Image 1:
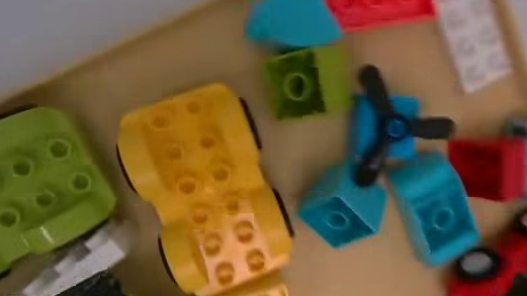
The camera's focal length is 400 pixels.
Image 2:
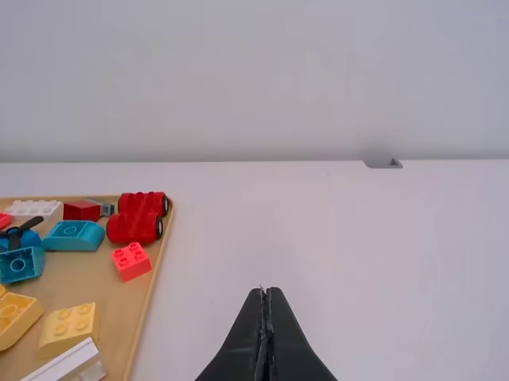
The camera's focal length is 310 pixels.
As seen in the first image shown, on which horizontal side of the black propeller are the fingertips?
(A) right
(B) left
(B)
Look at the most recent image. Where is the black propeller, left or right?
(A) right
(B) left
(B)
